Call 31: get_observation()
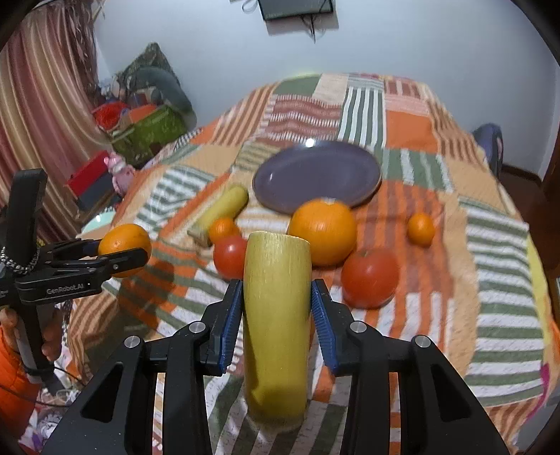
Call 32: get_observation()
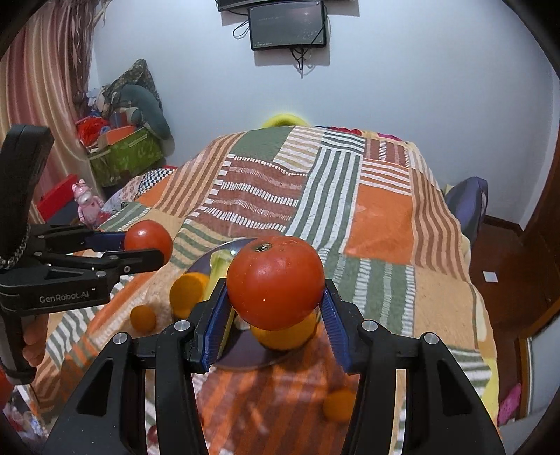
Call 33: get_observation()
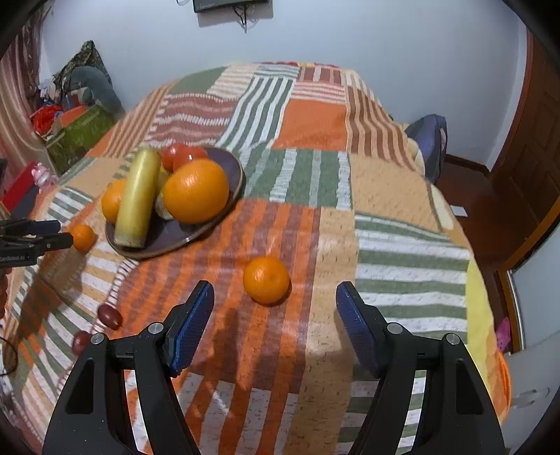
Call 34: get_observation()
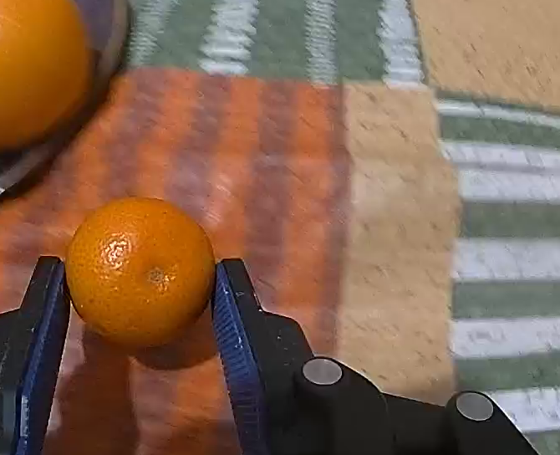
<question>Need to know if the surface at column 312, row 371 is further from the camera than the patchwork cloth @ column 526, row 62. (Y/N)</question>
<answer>N.</answer>
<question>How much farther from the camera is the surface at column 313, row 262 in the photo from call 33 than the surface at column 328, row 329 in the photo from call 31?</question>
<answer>9 centimetres.</answer>
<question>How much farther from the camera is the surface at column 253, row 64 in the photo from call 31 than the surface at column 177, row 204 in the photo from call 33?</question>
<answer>92 centimetres.</answer>
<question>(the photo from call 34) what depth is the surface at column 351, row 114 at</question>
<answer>18 centimetres.</answer>
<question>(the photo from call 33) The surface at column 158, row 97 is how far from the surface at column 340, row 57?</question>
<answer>101 centimetres.</answer>
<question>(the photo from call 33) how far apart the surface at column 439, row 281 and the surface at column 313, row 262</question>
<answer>12 centimetres.</answer>
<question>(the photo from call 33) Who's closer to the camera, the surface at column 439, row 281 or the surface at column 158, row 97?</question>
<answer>The surface at column 439, row 281.</answer>
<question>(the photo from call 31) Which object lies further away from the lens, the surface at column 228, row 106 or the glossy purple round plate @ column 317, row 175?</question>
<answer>The surface at column 228, row 106.</answer>
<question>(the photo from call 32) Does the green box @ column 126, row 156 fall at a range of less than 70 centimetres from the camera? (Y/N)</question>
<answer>N.</answer>
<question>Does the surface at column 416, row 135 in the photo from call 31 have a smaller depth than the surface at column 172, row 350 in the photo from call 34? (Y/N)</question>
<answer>N.</answer>
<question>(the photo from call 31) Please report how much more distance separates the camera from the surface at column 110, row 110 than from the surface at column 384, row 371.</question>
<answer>104 centimetres.</answer>
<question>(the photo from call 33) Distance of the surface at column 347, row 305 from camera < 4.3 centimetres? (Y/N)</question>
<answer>N.</answer>
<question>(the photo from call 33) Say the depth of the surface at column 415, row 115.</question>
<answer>104 centimetres.</answer>
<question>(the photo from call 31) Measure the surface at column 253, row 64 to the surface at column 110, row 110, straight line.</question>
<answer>110 centimetres.</answer>
